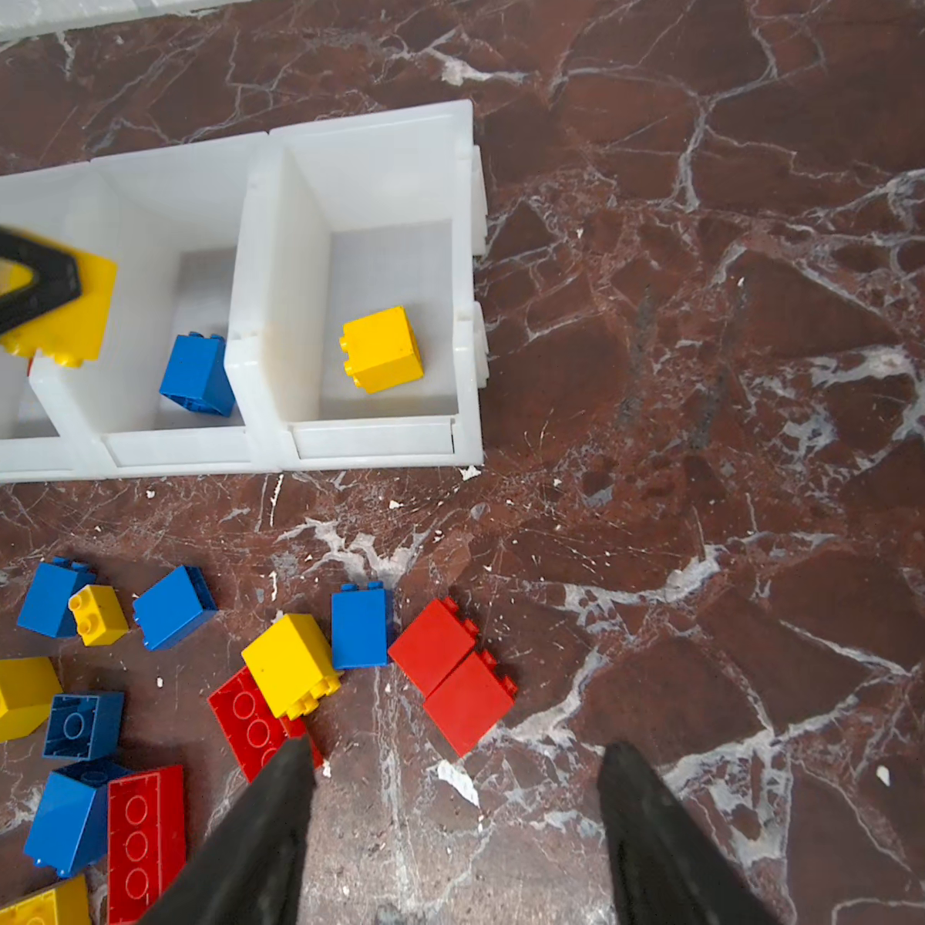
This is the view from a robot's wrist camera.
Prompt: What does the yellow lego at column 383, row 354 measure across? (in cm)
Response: 4.5 cm

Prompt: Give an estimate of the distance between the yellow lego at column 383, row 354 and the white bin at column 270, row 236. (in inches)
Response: 3.4 in

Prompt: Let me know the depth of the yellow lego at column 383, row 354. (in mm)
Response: 308 mm

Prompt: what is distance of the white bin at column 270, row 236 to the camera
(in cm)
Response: 28.7 cm

